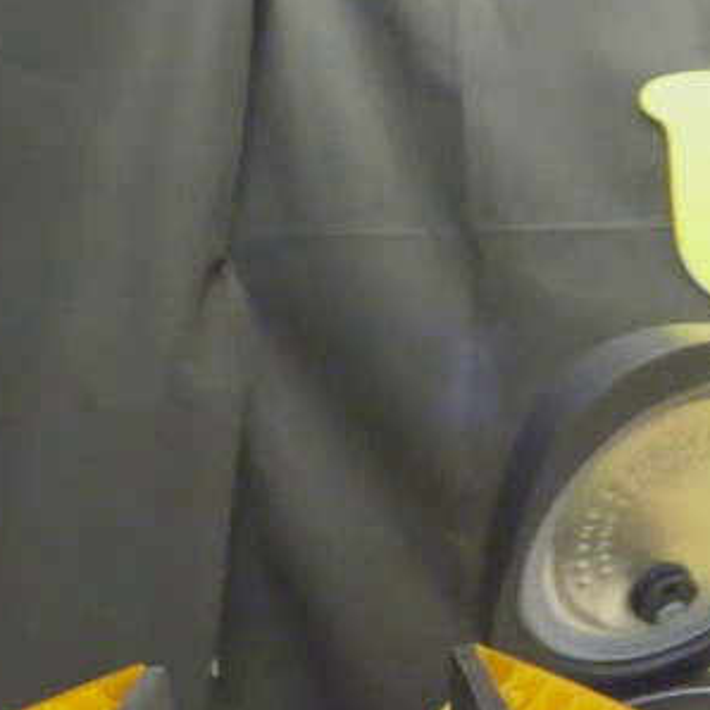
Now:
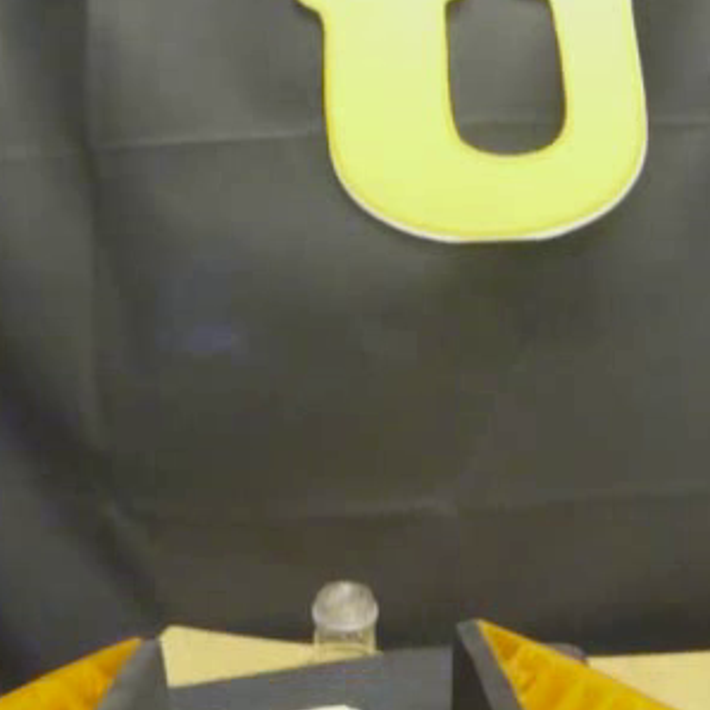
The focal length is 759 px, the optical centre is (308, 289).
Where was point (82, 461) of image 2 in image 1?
[447, 495]
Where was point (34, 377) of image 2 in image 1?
[413, 422]
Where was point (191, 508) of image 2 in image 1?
hidden
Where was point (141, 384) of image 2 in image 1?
[513, 430]
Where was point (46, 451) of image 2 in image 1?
[413, 487]
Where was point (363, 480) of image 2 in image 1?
hidden
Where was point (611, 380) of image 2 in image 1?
out of view
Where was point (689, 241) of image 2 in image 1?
out of view
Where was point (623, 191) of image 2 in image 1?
out of view
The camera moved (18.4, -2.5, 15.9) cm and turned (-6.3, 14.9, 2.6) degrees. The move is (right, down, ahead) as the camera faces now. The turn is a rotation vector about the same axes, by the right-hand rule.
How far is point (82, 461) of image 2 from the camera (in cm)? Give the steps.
Same point in image 1: (447, 495)
Lens distortion: too large to triangulate
Depth ~ 76.8 cm
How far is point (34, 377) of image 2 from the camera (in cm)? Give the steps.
Same point in image 1: (413, 422)
Lens distortion: too large to triangulate
Depth ~ 76.5 cm
